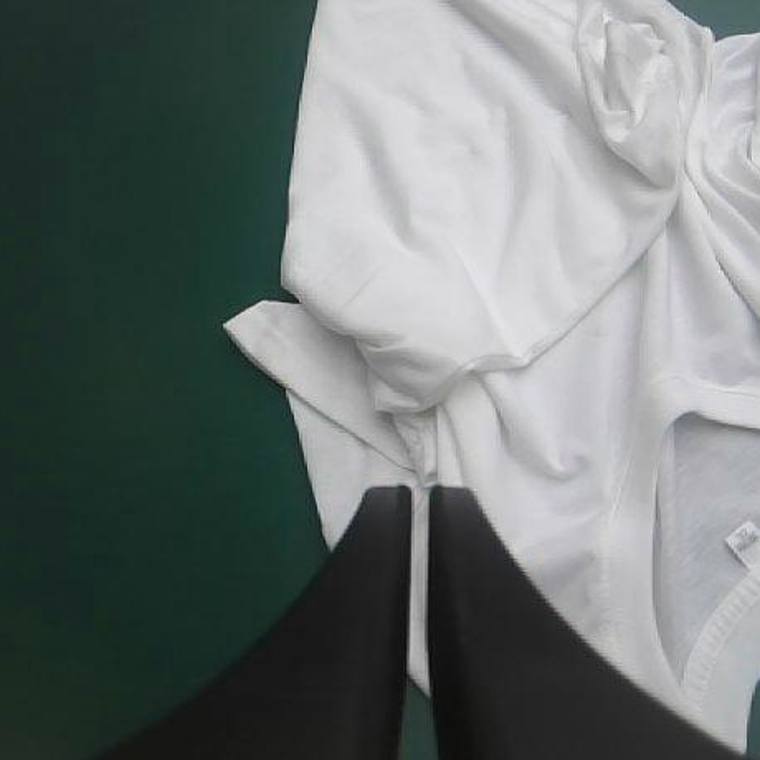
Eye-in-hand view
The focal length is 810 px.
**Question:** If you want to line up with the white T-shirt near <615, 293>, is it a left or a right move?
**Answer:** Right, that's it.

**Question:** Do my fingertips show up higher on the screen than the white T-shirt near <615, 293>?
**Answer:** No.

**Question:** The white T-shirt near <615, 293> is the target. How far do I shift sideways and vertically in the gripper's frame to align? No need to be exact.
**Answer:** The gripper should go 11 centimetres to the right and 7 centimetres down.

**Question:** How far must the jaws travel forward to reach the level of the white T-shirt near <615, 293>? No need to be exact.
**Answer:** The white T-shirt near <615, 293> is 32 centimetres ahead.

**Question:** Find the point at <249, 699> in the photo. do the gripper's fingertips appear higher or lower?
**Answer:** In the photo, the gripper's fingertips appear higher than the point at <249, 699>.

